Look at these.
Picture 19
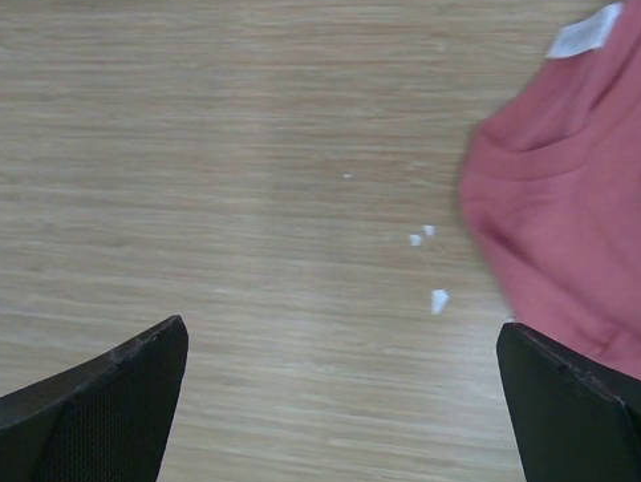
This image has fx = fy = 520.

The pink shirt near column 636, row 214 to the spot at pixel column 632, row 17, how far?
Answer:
~11.2 centimeters
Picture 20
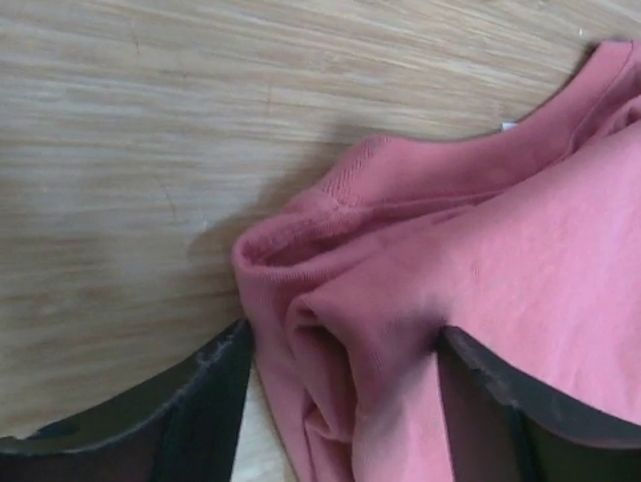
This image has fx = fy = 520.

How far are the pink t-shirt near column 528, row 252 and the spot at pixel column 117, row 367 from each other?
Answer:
~12.8 centimeters
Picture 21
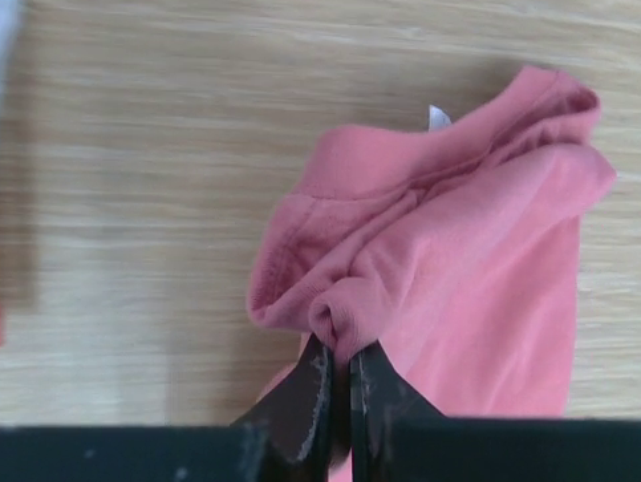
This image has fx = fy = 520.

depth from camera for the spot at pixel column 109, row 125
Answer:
~26.3 centimeters
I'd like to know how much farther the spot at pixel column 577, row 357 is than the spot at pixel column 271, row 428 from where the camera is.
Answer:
~24.6 centimeters
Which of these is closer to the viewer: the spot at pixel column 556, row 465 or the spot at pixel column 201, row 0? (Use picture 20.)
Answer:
the spot at pixel column 556, row 465
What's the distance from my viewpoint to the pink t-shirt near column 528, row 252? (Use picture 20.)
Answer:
~16.8 centimeters
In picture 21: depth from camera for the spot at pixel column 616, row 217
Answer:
~30.6 centimeters
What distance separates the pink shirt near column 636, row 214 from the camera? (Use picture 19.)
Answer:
~29.3 centimeters
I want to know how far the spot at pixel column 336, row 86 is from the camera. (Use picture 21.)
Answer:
~27.2 centimeters
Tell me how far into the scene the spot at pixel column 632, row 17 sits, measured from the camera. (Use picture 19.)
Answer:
~28.9 centimeters
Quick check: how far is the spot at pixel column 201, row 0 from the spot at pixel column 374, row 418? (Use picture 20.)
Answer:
~11.6 centimeters
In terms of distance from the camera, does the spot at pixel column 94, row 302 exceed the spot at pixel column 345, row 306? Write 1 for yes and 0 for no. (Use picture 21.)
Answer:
1
